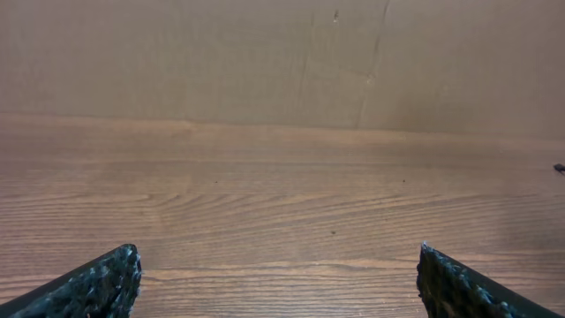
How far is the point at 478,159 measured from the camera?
60.0 cm

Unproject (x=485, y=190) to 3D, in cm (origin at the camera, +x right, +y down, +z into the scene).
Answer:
(34.8, 5.4, 49.2)

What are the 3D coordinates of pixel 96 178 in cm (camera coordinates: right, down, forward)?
(-26.0, 2.7, 39.5)

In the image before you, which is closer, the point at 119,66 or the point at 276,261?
the point at 276,261

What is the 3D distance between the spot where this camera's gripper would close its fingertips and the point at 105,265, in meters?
0.051

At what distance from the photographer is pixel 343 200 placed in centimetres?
41.8

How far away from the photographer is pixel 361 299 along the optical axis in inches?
11.02

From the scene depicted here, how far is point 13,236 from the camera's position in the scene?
0.297 meters

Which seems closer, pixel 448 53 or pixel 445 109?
pixel 448 53

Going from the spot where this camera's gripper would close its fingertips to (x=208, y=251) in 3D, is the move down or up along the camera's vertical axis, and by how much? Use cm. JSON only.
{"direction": "down", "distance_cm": 6.6}

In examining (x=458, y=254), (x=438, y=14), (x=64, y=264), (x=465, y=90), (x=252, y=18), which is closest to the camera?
(x=64, y=264)

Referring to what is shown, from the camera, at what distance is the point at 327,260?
0.318m

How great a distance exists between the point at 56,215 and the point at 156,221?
114 millimetres

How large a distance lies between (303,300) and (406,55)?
0.550 metres

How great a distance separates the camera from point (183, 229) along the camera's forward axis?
0.333 meters

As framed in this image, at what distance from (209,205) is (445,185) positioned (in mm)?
390

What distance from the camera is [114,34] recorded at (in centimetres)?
50.7

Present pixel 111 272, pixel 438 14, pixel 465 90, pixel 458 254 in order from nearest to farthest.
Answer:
pixel 111 272 < pixel 458 254 < pixel 438 14 < pixel 465 90

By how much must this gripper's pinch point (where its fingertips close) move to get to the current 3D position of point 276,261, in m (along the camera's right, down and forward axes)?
(-0.007, 0.076, 0.212)

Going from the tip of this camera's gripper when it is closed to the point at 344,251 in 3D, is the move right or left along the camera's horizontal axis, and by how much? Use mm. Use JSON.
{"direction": "right", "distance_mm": 72}

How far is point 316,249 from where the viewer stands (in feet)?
1.080

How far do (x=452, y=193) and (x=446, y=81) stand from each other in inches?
12.34

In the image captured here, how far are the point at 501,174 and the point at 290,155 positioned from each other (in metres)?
0.415

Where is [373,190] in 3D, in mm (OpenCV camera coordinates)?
(141, 49, 451)

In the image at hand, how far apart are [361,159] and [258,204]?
0.240 m

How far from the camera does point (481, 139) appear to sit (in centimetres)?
70.7

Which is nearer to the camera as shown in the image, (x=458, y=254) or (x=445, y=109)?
(x=458, y=254)
